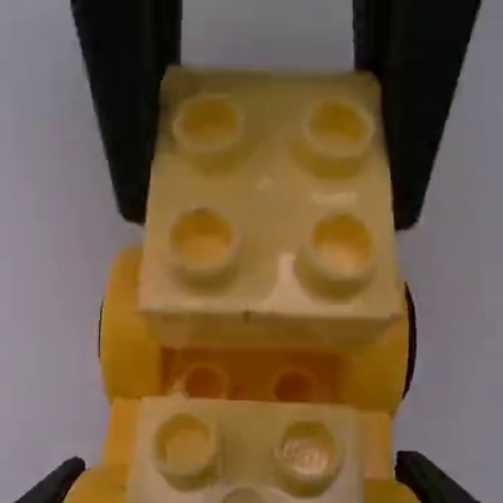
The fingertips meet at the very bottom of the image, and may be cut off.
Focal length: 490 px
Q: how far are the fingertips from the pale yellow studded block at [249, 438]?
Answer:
0.036 metres
